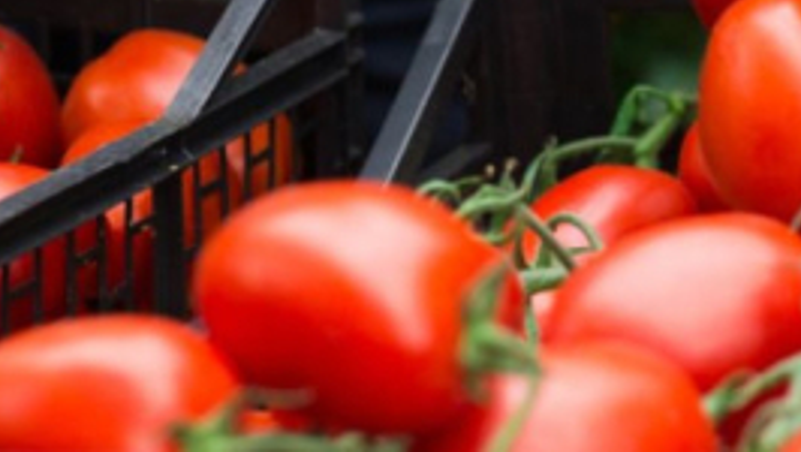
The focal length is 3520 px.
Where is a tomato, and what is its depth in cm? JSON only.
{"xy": [347, 302], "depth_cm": 87.1}
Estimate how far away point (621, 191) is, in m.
1.11
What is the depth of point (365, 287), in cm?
87.2
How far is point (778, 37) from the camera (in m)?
1.05
